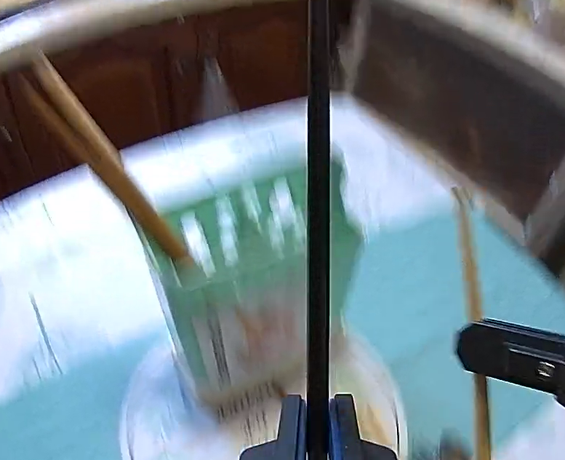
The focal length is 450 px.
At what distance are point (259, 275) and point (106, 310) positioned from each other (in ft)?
0.63

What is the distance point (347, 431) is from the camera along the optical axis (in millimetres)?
98

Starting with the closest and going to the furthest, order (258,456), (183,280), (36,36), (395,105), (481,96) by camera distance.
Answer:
(258,456) → (183,280) → (36,36) → (481,96) → (395,105)

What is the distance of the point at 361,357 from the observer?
338 millimetres

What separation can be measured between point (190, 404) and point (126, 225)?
0.21 m

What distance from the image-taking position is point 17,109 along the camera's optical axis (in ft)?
2.27

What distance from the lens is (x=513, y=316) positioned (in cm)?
37.0

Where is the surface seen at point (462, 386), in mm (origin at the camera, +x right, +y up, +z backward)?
(144, -121, -320)

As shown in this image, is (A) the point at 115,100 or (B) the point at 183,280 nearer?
(B) the point at 183,280

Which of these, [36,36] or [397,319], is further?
[36,36]

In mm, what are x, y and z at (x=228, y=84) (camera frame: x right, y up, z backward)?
(-121, 328, -962)

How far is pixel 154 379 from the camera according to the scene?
0.32 meters

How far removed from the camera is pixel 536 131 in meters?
0.69

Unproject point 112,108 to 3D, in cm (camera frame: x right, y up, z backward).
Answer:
(-33.7, 25.0, -82.7)

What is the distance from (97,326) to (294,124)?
36.9 centimetres

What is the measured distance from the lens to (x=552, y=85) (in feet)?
2.04

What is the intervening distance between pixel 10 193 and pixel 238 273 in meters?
0.76

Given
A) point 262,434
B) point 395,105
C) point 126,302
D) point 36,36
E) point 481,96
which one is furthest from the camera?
point 395,105

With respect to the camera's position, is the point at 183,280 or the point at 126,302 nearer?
the point at 183,280

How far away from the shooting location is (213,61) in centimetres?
90.7

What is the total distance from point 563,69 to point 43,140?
3.049 ft

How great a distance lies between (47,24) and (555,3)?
36.09 inches

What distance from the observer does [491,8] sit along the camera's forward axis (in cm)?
82.5
